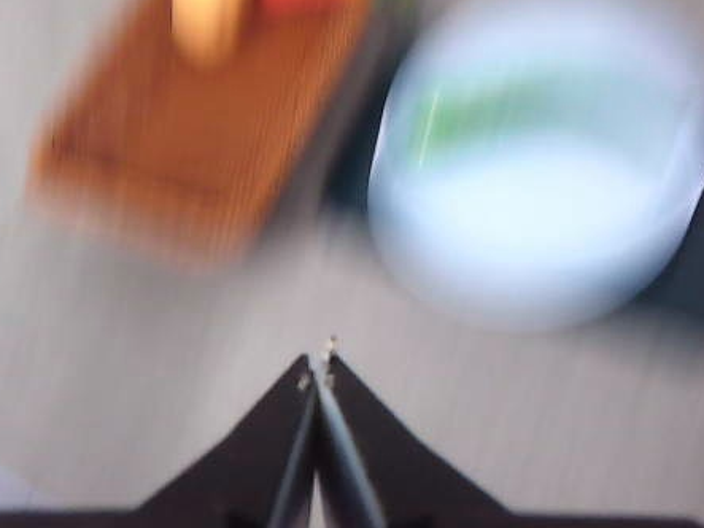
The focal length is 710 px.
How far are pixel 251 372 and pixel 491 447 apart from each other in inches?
6.08

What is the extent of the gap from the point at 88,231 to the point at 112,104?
0.327 feet

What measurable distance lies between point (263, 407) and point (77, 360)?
0.428 m

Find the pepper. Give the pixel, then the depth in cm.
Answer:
(512,107), 48.2 cm

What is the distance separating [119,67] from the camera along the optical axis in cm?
53.9

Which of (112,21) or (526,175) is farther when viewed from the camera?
(112,21)

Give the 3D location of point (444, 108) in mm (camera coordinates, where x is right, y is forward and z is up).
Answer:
(61, 476, 103)

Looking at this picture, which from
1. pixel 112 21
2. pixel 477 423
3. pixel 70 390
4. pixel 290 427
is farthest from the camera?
pixel 112 21

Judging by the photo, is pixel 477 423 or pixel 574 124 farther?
pixel 574 124

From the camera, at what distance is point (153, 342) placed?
486mm

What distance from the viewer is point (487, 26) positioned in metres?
0.504

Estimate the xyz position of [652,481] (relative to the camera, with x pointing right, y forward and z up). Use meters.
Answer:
(0.154, 0.384, -0.111)

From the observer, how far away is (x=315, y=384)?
0.381 feet

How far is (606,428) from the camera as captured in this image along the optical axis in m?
0.400

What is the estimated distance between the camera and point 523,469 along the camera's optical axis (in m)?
0.399

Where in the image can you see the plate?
(542, 213)

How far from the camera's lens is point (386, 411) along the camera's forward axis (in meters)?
0.108

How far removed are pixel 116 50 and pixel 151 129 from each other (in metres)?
0.064

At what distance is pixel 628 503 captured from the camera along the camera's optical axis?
0.381 m
